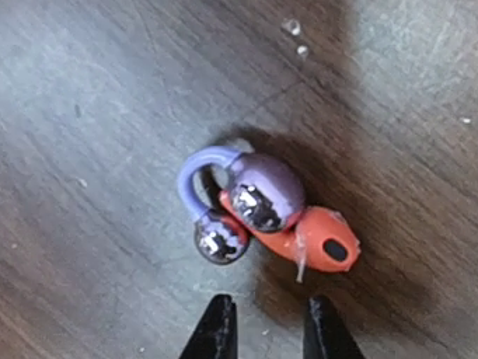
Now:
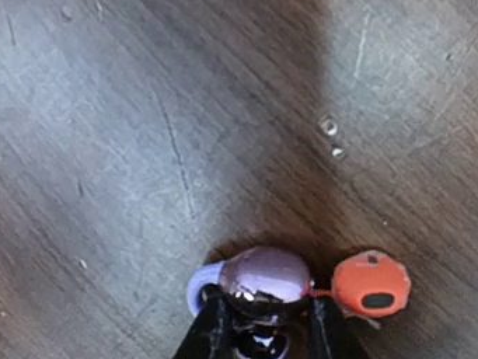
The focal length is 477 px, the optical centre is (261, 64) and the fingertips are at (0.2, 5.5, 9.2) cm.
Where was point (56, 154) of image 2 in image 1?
[56, 81]
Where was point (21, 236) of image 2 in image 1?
[28, 163]
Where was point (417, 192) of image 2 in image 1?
[382, 85]
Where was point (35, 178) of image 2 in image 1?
[39, 106]
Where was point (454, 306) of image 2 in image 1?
[436, 204]
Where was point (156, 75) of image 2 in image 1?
out of view
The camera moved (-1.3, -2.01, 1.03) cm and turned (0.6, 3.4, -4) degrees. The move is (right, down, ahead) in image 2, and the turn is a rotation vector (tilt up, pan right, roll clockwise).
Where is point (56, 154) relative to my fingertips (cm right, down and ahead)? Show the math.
Same point in image 1: (56, 81)
Lens distortion: too large to triangulate
Depth by eye ≈ 10.5 cm
Right of the camera ≈ -4.9 cm
Down from the camera ≈ 2.2 cm
Offset = (right, down, depth) - fingertips = (-4.9, 2.2, 10.5) - (0.2, 5.5, 9.2) = (-5.1, -3.3, 1.3) cm
Is that point where the fingertips would close? no
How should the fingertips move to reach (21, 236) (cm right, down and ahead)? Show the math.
Same point in image 1: (28, 163)
Lens distortion: too large to triangulate
Depth by eye ≈ 10.6 cm
Right of the camera ≈ -6.2 cm
Down from the camera ≈ 4.4 cm
Offset = (right, down, depth) - fingertips = (-6.2, 4.4, 10.6) - (0.2, 5.5, 9.2) = (-6.4, -1.1, 1.4) cm
Is that point where the fingertips would close? no
